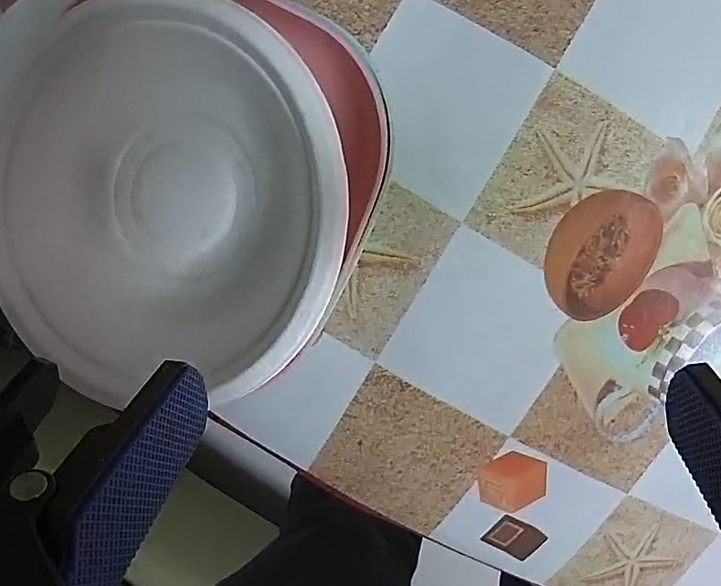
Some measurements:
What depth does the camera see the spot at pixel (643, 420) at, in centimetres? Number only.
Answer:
21.5
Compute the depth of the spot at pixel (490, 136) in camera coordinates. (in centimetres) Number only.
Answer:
19.7
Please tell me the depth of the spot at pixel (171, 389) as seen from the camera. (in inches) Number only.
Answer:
4.1
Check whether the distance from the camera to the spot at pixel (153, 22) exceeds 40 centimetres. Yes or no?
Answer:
no
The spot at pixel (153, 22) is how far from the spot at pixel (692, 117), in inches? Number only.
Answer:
7.7
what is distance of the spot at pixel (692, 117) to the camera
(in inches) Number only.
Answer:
7.1
